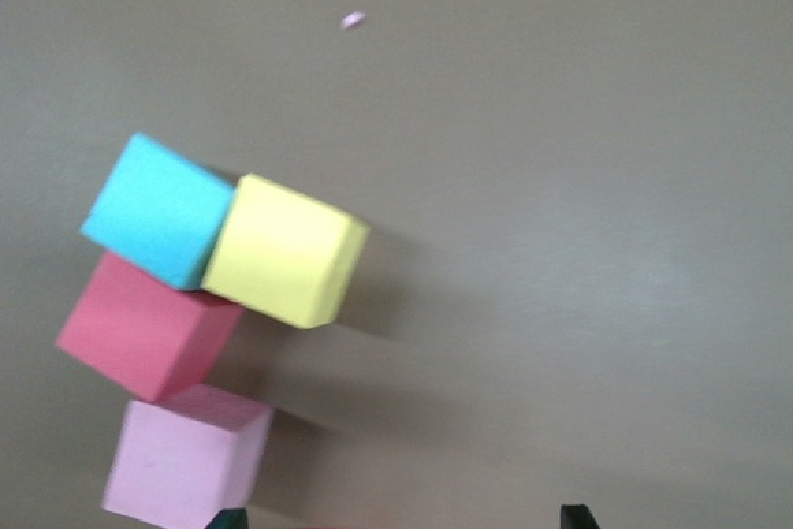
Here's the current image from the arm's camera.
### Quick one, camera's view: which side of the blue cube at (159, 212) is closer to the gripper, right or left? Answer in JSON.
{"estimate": "right"}

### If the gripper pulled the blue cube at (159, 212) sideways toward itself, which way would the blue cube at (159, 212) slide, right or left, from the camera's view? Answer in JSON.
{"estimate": "right"}

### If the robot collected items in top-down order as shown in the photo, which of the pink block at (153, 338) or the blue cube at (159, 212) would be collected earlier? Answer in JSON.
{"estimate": "the blue cube"}

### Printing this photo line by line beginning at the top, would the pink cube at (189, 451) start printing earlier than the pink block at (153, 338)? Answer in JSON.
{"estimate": "no"}

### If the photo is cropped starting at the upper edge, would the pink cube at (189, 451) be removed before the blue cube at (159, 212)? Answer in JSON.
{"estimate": "no"}

